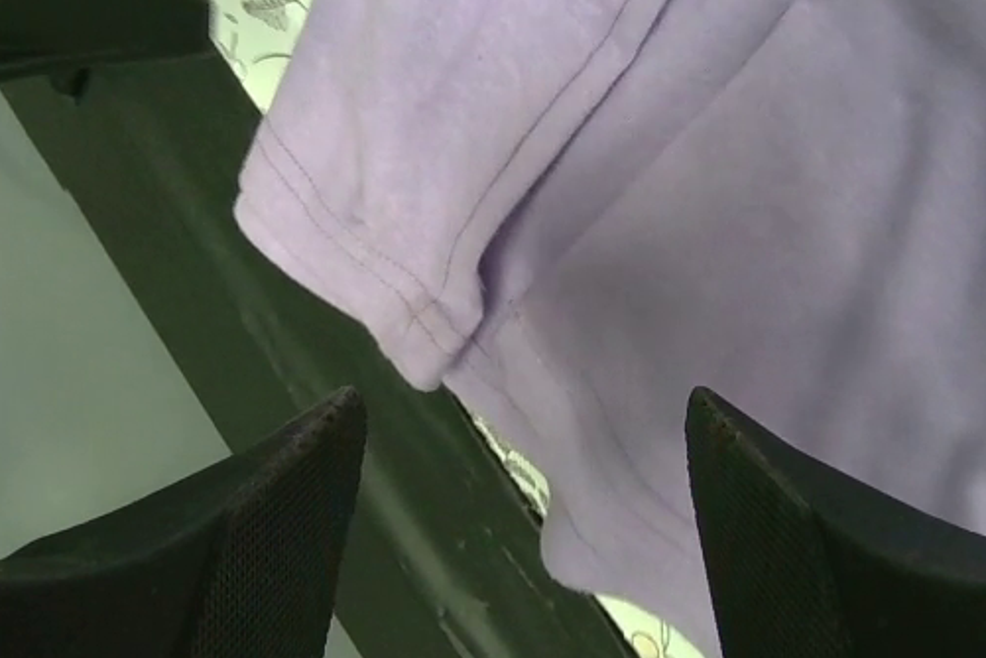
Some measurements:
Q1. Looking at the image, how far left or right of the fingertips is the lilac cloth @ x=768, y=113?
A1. 4.7 cm to the right

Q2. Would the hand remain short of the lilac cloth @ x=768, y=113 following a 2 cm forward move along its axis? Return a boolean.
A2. True

